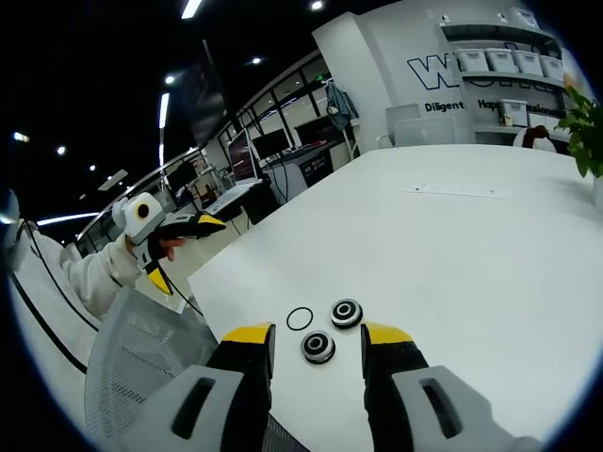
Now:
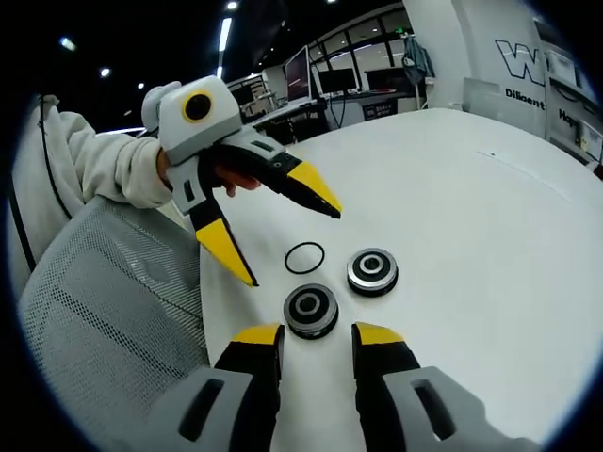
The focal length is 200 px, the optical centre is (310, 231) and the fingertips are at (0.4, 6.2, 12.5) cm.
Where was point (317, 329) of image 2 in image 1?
[325, 355]
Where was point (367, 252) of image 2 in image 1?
[339, 303]
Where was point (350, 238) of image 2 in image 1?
[322, 294]
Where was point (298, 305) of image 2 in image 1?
[309, 345]
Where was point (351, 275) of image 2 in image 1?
[334, 319]
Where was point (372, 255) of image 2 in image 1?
[343, 304]
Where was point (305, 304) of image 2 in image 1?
[313, 343]
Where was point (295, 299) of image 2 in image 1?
[306, 342]
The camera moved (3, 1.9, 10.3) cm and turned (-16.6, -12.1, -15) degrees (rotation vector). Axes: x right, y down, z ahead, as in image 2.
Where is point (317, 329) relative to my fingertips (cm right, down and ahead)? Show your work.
Match in image 1: (325, 355)
Lens distortion: too large to triangulate
Depth ≈ 12.9 cm
Right of the camera ≈ 0.5 cm
Down from the camera ≈ 6.9 cm
From the fingertips = (right, down, depth) - fingertips = (0.5, 6.9, 12.9) - (0.4, 6.2, 12.5) = (0.1, 0.7, 0.4) cm
Between the fingers? yes
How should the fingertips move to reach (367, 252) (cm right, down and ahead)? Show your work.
Match in image 1: (339, 303)
Lens distortion: small
Corrected for the turn = (339, 303) rotated by (16.6, 12.1, 15) degrees = (368, 255)
Parallax in y = 255 - 252 = 3 px, too small to triangulate
Depth ≈ 16.7 cm
Right of the camera = (x - centre x) * depth / focal length = (367 - 310) * 16.7 / 200 = 4.8 cm
Down from the camera = (y - centre y) * depth / focal length = (252 - 231) * 16.7 / 200 = 1.8 cm
From the fingertips = (right, down, depth) - fingertips = (4.8, 1.8, 16.7) - (0.4, 6.2, 12.5) = (4.4, -4.4, 4.2) cm
Between the fingers? no
